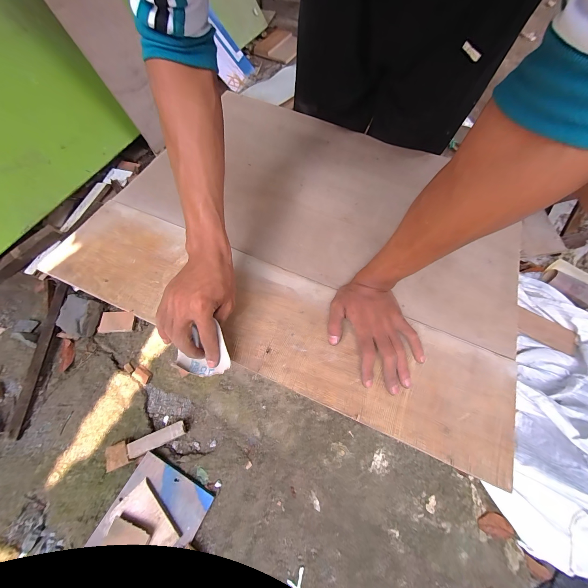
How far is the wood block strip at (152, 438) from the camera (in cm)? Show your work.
Opposite edges: (127, 453), (185, 426)
Actual size ≈ 19.9 cm
Size in the image = √((185 − 127)² + (453 − 426)²) = 64 px
Focal length ≈ 250 px
Depth = focal length × actual size / size in the image = 250 × 19.9 / 64 = 77.7 cm
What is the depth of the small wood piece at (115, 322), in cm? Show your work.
Opposite edges: (99, 323), (134, 321)
Actual size ≈ 12.9 cm
Size in the image = √((134 − 99)² + (323 − 321)²) = 35 px
Depth = focal length × actual size / size in the image = 250 × 12.9 / 35 = 92.1 cm
